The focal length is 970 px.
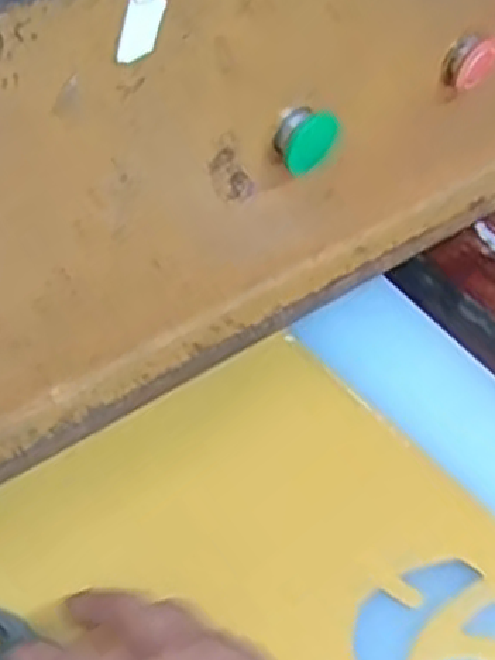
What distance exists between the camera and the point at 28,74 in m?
0.403

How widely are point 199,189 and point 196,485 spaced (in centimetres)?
25.6

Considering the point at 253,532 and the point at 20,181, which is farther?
the point at 253,532

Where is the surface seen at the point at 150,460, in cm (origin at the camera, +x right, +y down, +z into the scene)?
(-7.2, 9.7, 71.4)

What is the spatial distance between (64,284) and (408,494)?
0.284m

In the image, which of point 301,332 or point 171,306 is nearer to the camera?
point 171,306

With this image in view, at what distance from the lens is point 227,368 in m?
0.710

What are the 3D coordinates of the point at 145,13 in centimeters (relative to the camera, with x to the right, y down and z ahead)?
(-4.4, -13.7, 42.3)

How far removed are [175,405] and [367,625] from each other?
22.2 cm

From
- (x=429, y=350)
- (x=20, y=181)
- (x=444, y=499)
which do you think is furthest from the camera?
(x=429, y=350)

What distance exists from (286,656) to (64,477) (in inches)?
8.06

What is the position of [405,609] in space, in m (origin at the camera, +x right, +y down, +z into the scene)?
(0.095, 0.169, 0.587)

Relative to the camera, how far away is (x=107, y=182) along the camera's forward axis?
0.480 metres

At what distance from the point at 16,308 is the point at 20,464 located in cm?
10.1

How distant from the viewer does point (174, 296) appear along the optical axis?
23.16 inches

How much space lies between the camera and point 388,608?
1.926 feet

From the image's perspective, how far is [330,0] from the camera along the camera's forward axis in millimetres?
511

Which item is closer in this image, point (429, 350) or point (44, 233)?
point (44, 233)

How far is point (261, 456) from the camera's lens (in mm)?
699

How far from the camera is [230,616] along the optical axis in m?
0.687

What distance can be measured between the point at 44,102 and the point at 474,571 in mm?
389

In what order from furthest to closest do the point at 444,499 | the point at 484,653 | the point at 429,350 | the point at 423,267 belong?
the point at 423,267 > the point at 429,350 > the point at 444,499 > the point at 484,653

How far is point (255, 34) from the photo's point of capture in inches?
19.19
